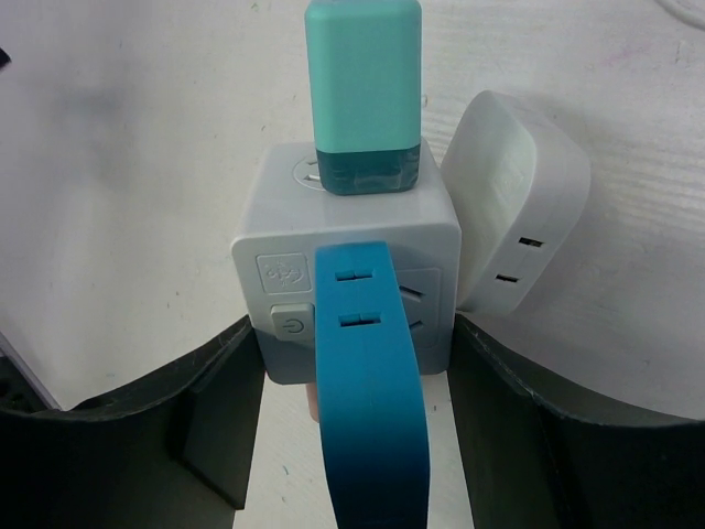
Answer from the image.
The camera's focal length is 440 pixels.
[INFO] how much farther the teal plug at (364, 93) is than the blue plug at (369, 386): 2.2 cm.
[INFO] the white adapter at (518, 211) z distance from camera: 11.5 cm.
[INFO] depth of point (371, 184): 11.5 cm.
